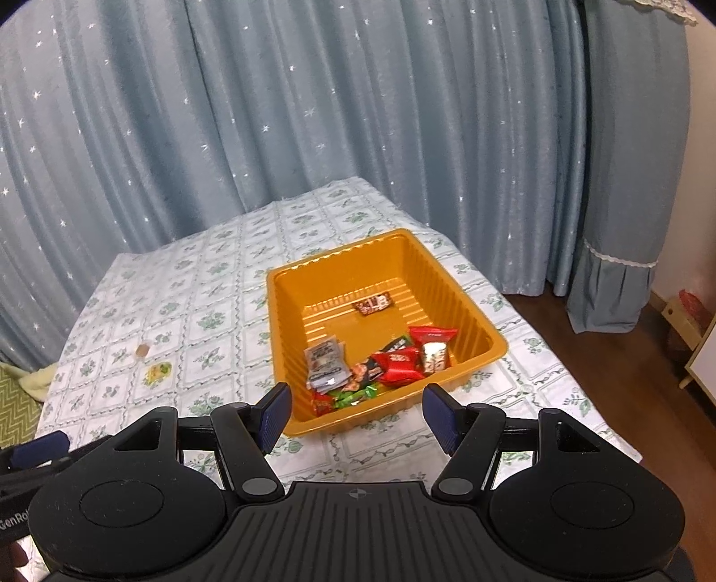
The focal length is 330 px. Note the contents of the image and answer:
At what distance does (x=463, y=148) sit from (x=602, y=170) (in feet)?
1.76

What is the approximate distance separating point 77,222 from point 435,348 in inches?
42.29

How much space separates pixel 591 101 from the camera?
2.568ft

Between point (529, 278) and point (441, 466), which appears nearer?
point (441, 466)

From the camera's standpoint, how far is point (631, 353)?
109.7cm

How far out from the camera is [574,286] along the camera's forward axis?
1247 millimetres

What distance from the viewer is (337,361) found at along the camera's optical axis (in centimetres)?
35.7

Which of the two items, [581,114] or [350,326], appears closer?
[350,326]

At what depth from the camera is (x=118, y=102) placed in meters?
0.60

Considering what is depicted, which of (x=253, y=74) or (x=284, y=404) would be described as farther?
(x=253, y=74)

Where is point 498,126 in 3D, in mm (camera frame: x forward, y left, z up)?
(1001, -511, 660)

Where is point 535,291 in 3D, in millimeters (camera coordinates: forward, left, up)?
(1434, -853, 89)

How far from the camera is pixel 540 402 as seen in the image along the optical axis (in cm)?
29.8

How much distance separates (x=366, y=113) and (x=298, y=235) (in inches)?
19.38

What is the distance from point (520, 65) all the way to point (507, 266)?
2.850ft

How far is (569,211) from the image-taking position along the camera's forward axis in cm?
112.4

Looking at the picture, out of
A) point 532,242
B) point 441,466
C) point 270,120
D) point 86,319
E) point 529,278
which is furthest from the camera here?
point 529,278

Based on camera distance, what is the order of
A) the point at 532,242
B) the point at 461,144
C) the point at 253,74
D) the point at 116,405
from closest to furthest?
1. the point at 116,405
2. the point at 253,74
3. the point at 461,144
4. the point at 532,242

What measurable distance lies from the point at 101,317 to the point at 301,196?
0.61 meters

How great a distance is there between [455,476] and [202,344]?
1.635 ft

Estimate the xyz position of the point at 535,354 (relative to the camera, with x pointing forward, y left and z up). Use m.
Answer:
(0.343, -0.205, -0.051)

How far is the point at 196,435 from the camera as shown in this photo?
0.08 m

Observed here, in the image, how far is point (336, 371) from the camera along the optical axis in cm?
34.5
